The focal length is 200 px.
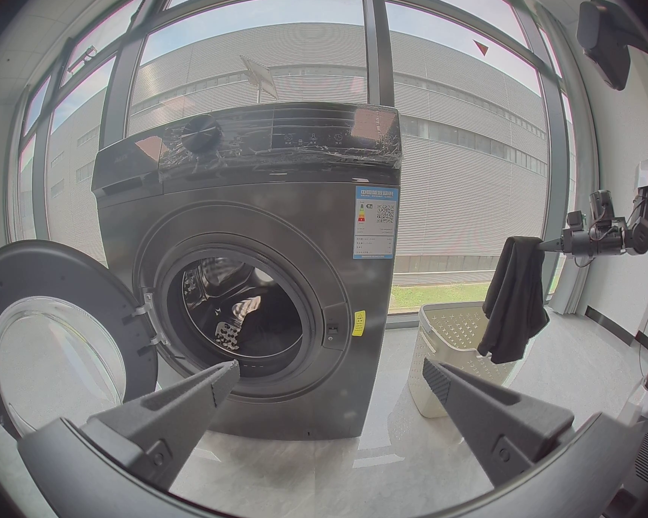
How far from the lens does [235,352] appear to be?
0.453 metres

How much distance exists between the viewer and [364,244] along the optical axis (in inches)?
11.73

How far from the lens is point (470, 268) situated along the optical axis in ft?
3.383

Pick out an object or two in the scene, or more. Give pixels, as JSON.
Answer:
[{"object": "drum", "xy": [244, 315]}]

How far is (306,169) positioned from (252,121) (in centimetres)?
11.1

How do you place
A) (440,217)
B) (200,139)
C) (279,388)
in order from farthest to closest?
(440,217)
(279,388)
(200,139)

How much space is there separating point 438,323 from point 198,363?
30.63 inches

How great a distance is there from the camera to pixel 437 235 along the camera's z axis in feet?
3.139

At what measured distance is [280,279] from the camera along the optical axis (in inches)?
12.37

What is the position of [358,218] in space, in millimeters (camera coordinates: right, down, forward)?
(50, -61, 285)

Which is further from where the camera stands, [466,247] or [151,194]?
[466,247]

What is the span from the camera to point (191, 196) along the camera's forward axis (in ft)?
0.866

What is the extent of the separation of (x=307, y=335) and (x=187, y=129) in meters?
0.398

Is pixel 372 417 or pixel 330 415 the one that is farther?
pixel 372 417

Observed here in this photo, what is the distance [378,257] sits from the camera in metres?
0.306

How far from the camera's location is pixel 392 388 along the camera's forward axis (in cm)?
67.2

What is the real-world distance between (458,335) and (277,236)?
2.657 ft

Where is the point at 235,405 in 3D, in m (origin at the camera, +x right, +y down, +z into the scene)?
(-0.233, 0.379, 0.404)
